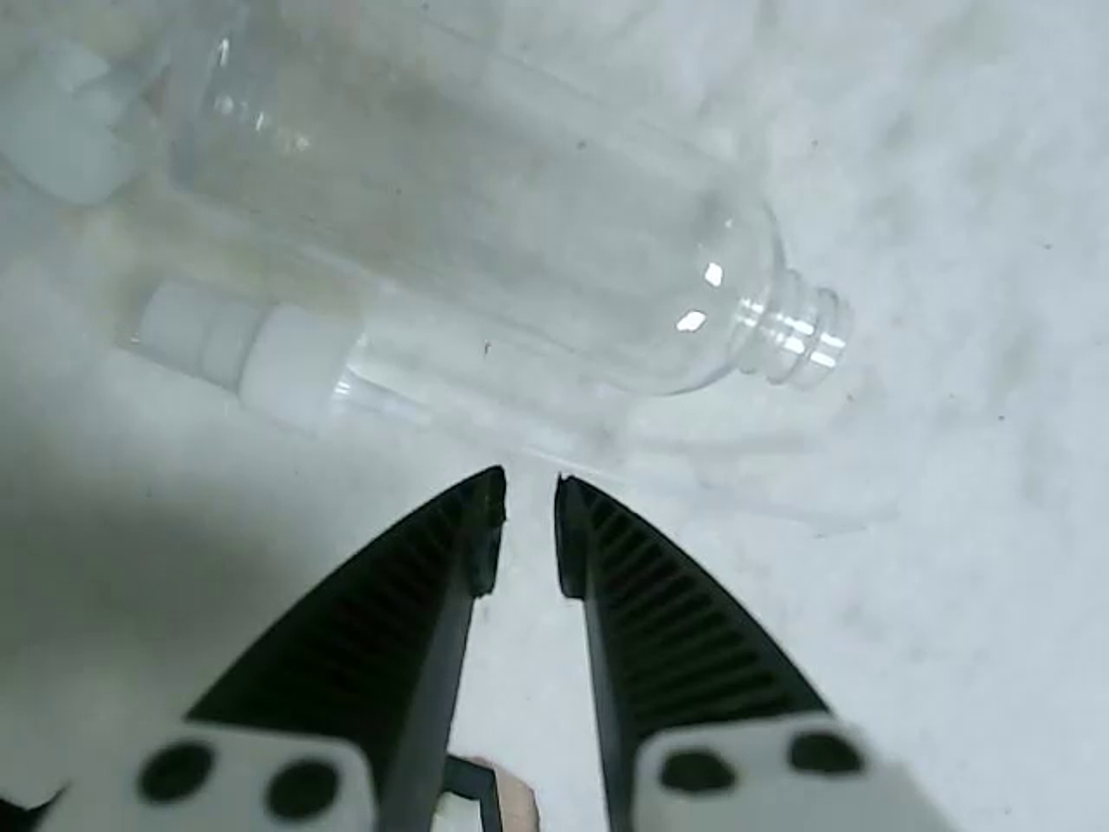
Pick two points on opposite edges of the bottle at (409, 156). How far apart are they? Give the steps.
Real span ≈ 14.8 cm
Opposite edges: (175, 49), (841, 354)
Span in the image = √((841 - 175)² + (354 - 49)²) = 733 px
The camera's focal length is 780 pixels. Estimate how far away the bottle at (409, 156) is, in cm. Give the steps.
Depth = focal length × real span / span in the image = 780 × 14.8 / 733 = 15.7 cm
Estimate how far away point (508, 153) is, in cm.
15.7
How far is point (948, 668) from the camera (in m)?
0.200
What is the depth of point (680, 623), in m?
0.101
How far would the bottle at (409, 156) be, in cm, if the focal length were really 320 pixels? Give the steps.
Depth = focal length × real span / span in the image = 320 × 14.8 / 733 = 6.5 cm
